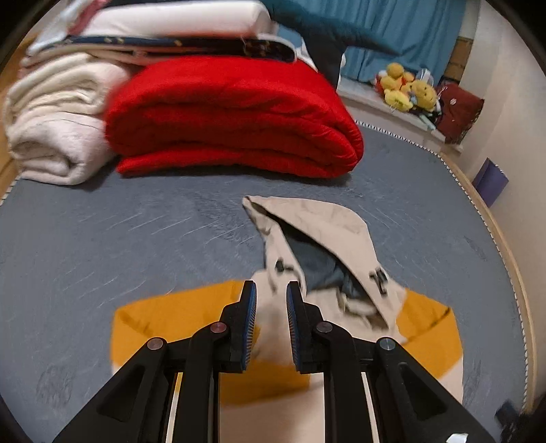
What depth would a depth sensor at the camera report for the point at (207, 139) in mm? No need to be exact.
354mm.
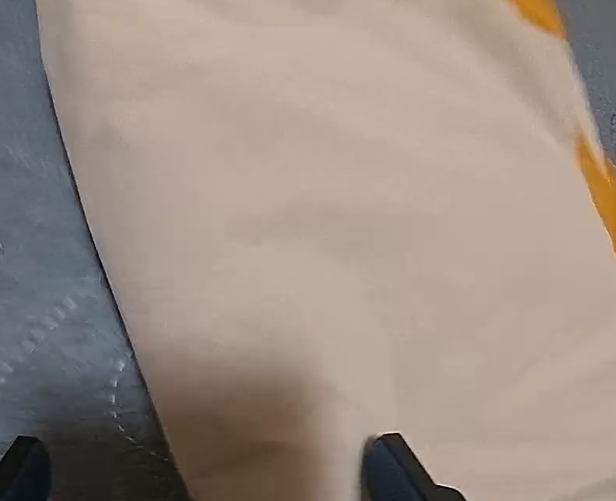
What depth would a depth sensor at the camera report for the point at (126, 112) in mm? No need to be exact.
142mm.
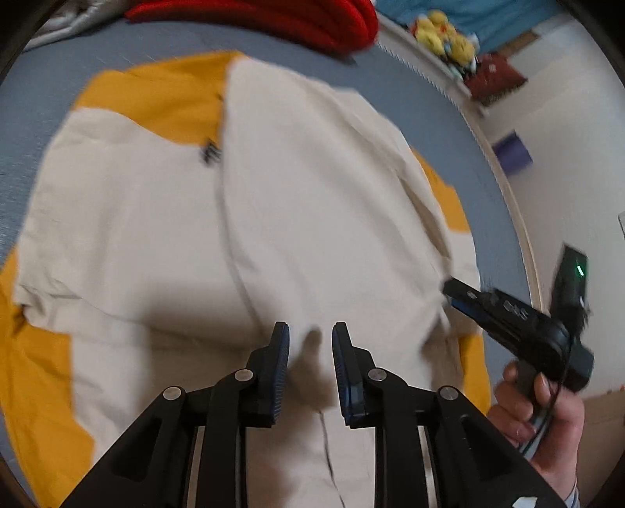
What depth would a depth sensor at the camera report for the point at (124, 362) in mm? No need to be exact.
101mm.
